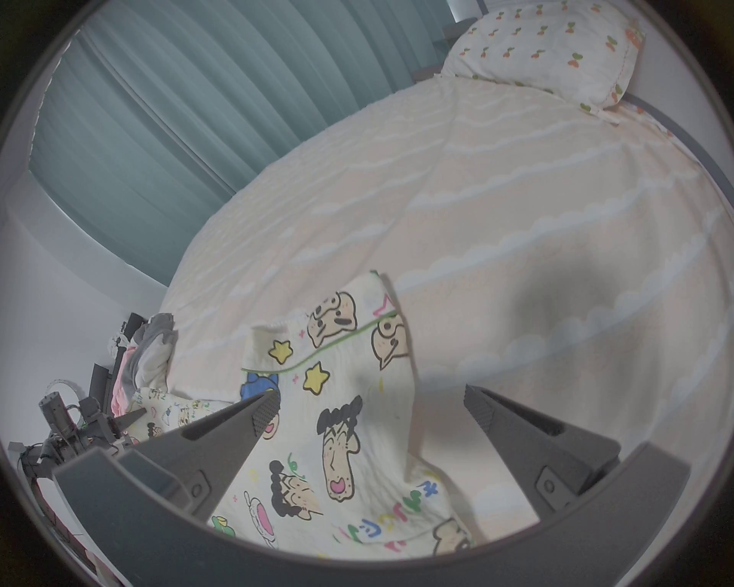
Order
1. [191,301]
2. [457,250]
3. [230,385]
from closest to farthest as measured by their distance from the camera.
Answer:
[457,250]
[230,385]
[191,301]

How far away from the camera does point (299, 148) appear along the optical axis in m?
0.665

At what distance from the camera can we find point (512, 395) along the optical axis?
8.5cm

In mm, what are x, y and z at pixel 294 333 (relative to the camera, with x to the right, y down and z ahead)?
(-66, 35, 173)

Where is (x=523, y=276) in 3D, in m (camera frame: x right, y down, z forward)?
(0.103, -0.011, 0.109)

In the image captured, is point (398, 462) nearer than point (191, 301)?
Yes

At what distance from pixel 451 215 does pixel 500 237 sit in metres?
0.047

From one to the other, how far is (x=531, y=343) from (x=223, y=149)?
1.525 m

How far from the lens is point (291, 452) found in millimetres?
116

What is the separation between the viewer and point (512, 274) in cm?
11.3

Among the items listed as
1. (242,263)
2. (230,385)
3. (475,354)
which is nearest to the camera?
(475,354)

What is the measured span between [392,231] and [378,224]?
2.2 centimetres

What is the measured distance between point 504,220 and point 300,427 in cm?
22.3

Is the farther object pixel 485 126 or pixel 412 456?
pixel 485 126

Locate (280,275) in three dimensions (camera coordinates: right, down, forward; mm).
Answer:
(-104, -23, 228)

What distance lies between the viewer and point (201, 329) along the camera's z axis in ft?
0.974

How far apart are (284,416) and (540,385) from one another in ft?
0.571

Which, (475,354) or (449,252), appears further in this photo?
(449,252)

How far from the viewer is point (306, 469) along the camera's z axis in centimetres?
10.5

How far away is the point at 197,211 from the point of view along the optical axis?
1128 millimetres

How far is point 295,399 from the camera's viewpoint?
0.138m

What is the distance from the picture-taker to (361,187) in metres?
0.244

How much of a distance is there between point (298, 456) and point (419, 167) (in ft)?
1.010
